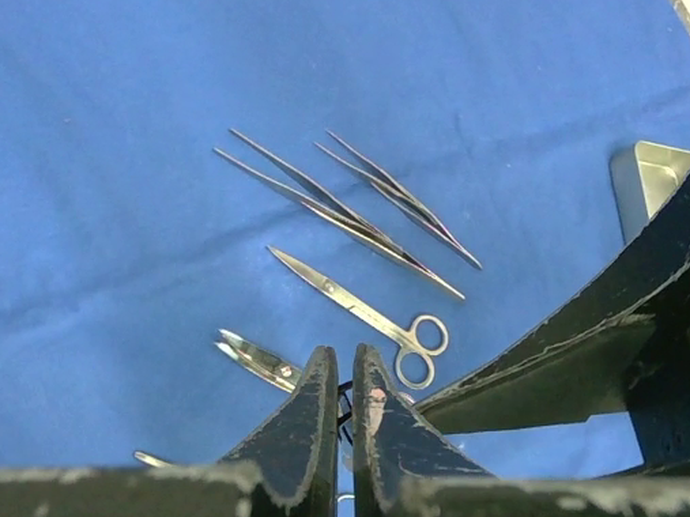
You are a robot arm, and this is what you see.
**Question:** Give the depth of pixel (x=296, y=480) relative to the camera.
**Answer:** 69 mm

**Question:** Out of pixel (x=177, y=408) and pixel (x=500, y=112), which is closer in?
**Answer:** pixel (x=177, y=408)

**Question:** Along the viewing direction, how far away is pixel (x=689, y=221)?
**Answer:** 138 mm

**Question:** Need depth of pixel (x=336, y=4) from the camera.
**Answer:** 457 mm

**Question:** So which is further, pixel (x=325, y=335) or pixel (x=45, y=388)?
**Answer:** pixel (x=325, y=335)

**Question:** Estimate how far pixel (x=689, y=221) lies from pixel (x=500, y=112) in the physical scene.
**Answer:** 367 mm

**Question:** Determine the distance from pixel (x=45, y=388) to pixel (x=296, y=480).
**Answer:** 272 mm

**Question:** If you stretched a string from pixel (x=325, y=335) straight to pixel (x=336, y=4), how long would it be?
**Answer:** 258 mm

